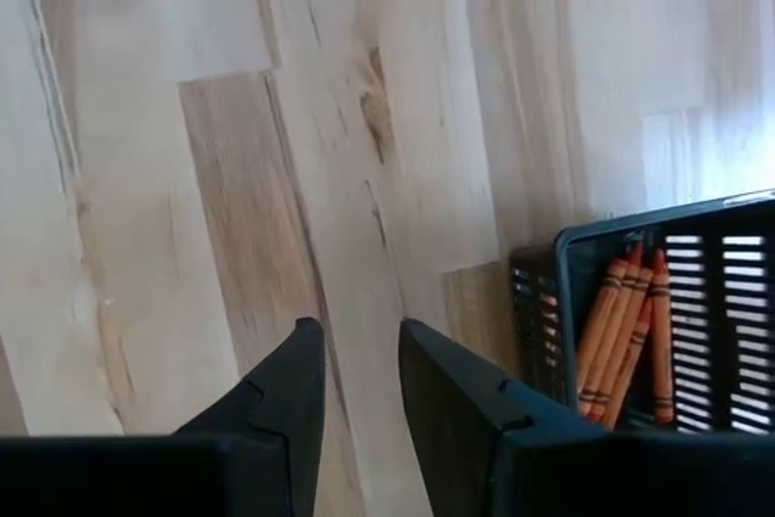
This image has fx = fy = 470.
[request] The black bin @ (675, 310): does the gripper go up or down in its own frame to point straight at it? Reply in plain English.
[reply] In gripper coordinates, pointing straight at the black bin @ (675, 310) requires the gripper to move down.
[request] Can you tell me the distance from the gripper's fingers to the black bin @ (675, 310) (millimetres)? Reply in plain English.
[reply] The black bin @ (675, 310) lies roughly 212 mm from the fingertips.
